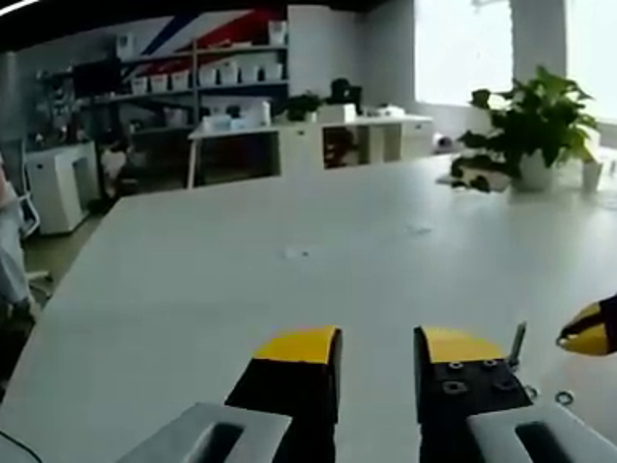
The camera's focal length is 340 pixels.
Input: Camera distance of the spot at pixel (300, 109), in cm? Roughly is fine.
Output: About 308 cm.
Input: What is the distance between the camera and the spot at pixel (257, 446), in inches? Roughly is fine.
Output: About 2 in.
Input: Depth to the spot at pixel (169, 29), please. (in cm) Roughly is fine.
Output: About 386 cm.
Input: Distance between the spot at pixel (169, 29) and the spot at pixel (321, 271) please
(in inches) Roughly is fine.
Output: About 189 in.
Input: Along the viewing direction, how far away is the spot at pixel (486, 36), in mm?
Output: About 2734 mm.
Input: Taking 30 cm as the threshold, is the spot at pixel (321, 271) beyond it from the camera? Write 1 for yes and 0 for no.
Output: 1
